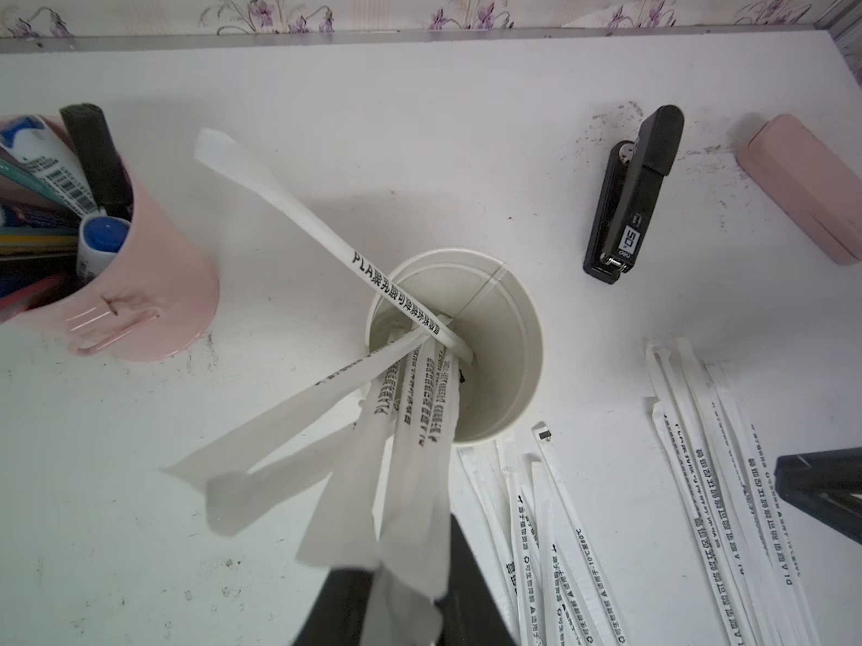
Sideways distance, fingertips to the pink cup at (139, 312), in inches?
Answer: 5.7 in to the left
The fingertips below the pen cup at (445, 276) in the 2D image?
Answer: yes
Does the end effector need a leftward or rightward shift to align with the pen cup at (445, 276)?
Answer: right
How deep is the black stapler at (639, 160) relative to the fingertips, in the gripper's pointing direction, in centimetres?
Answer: ~29.0 cm
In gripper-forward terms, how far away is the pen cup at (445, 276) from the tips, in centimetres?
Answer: ~13.8 cm
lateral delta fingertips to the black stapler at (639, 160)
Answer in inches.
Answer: 7.9 in to the right
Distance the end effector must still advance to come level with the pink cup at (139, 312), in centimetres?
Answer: ~11.6 cm
